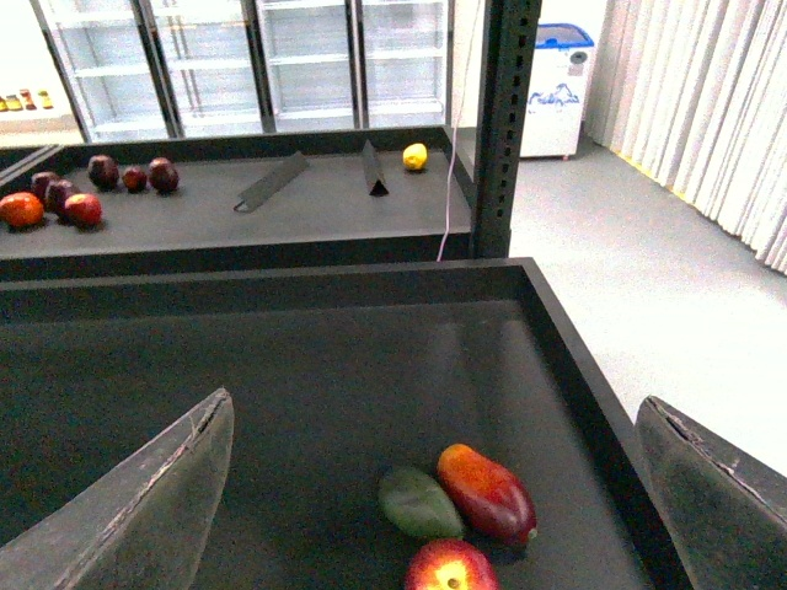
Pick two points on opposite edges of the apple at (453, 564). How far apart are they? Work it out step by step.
Real size ≈ 6.9 cm
Opposite edges: (410, 564), (490, 564)
Size in pixels = 490 − 410 = 80 px
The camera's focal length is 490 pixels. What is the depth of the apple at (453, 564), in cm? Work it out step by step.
Distance = focal length × real size ÷ size in pixels = 490 × 6.9 ÷ 80 = 42.3 cm
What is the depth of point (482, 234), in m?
0.854
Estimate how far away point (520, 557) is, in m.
0.470
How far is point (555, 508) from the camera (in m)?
0.513
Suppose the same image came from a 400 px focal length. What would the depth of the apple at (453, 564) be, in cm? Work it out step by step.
Distance = focal length × real size ÷ size in pixels = 400 × 6.9 ÷ 80 = 34.5 cm
